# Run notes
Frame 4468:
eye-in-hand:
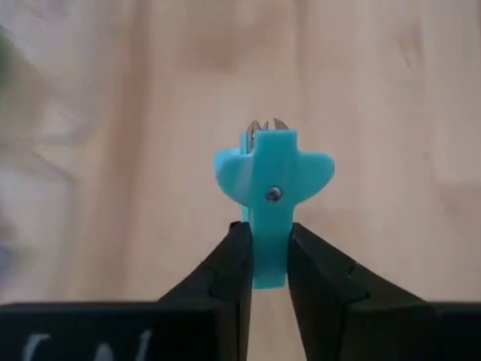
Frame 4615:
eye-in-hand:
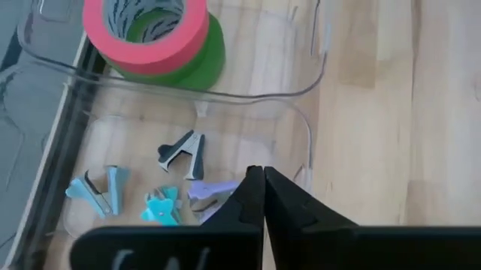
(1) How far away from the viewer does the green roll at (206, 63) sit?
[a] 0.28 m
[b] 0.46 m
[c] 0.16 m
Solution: [a] 0.28 m
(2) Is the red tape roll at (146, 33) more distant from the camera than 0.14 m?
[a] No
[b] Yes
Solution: [b] Yes
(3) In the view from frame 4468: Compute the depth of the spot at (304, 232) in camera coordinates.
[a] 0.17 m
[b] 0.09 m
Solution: [b] 0.09 m
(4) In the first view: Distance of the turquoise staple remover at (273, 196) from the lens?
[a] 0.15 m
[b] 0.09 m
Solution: [b] 0.09 m
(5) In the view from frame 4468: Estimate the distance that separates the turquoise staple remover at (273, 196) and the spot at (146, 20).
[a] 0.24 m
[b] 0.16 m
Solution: [a] 0.24 m
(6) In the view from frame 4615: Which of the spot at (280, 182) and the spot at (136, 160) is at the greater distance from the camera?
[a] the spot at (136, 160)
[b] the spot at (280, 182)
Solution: [a] the spot at (136, 160)
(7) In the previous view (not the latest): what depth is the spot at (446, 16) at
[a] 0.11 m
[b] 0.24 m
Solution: [b] 0.24 m
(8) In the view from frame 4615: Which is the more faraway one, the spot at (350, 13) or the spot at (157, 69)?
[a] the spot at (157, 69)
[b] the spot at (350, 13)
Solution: [b] the spot at (350, 13)
